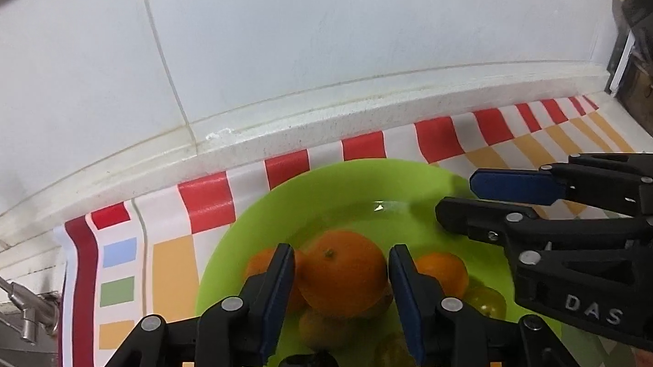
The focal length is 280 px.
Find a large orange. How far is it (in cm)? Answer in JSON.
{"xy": [340, 279], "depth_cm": 9.9}
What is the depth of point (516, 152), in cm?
24.3
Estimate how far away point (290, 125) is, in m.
0.209
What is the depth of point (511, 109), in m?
0.277
